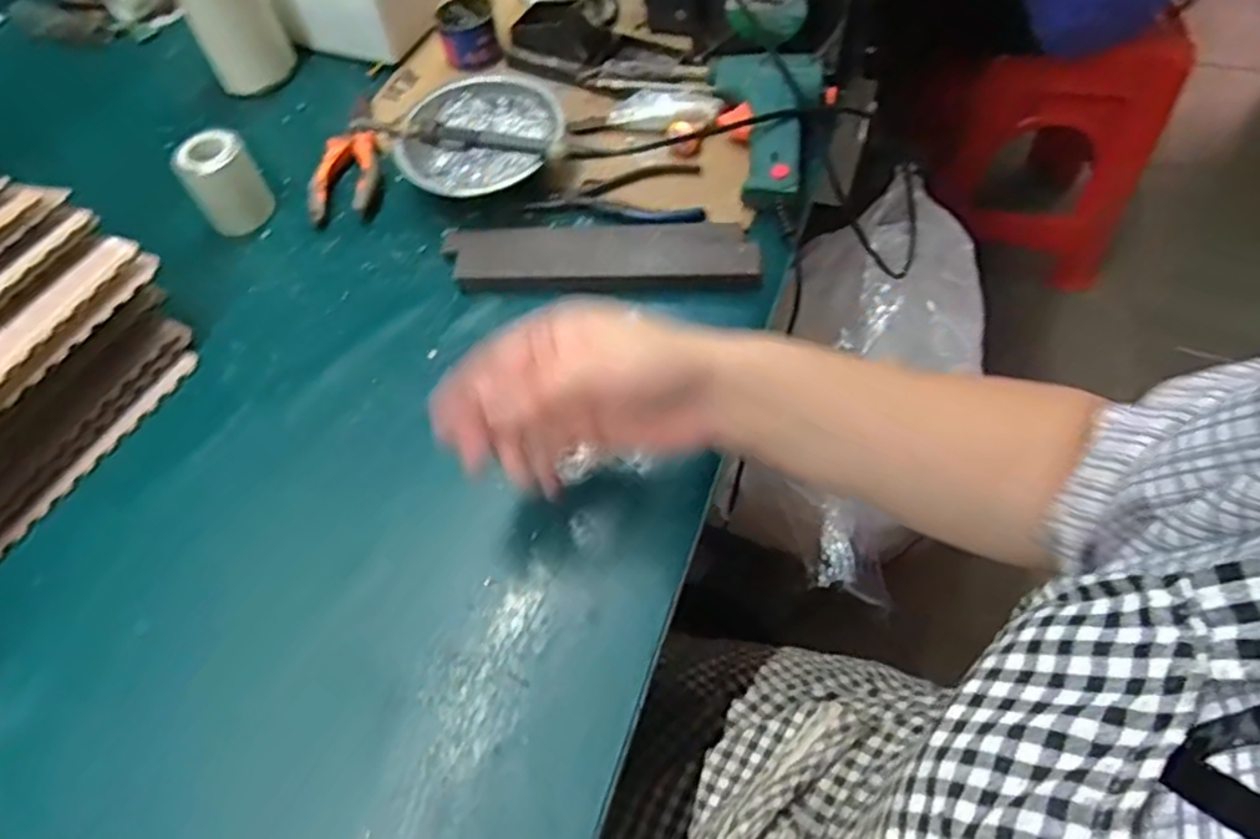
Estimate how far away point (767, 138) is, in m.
0.54
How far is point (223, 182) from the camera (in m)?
0.56
